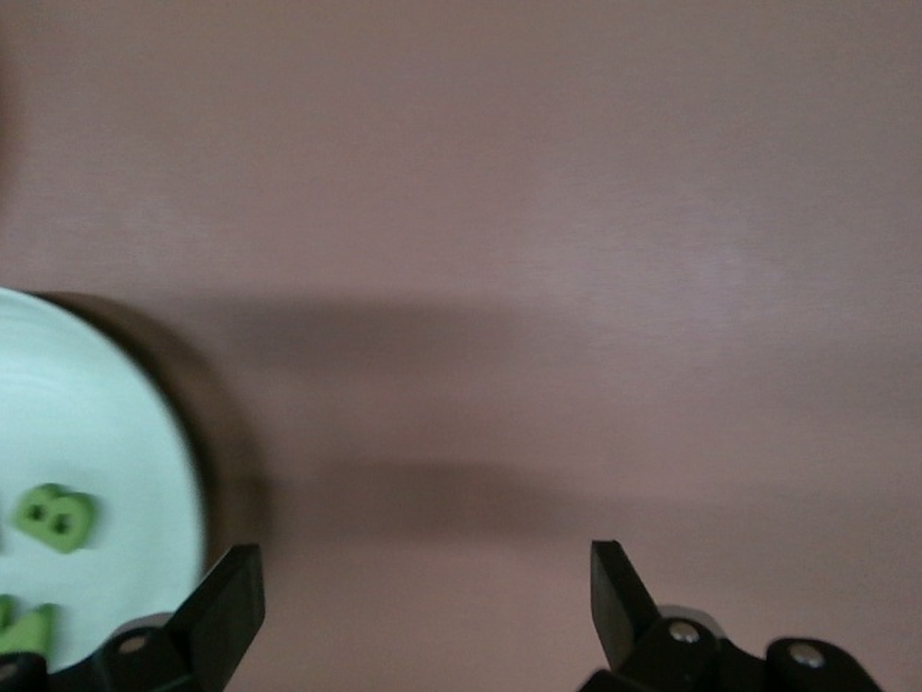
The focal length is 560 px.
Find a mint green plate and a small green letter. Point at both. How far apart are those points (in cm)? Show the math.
Mint green plate: pixel (91, 431), depth: about 24.1 cm
Small green letter: pixel (59, 518), depth: about 23.8 cm
Offset across the image: about 3.9 cm
Depth offset = 24.1 - 23.8 = 0.3 cm
Total distance = sqrt(offset across the image^2 + depth offset^2) = sqrt(3.9^2 + 0.3^2) = 3.9 cm
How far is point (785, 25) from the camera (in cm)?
21.8
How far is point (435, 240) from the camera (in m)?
0.233
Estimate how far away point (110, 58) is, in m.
0.235
